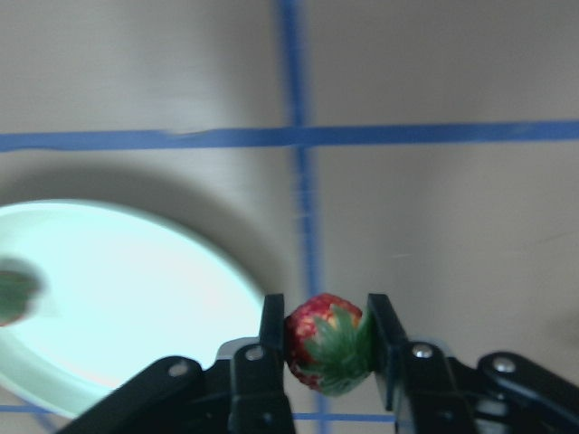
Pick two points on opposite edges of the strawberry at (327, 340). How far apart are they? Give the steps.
Actual size: about 3.2 cm
Opposite edges: (326, 293), (330, 395)
Apparent size = sqrt((330 - 326)^2 + (395 - 293)^2) = 102 px
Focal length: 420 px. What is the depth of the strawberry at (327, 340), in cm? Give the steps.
Depth = focal length * actual size / apparent size = 420 * 3.2 / 102 = 13.2 cm
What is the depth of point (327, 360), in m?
0.13
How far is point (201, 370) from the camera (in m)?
0.11
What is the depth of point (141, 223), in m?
0.20
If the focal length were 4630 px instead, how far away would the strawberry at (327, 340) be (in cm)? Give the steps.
Depth = focal length * actual size / apparent size = 4630 * 3.2 / 102 = 145.3 cm
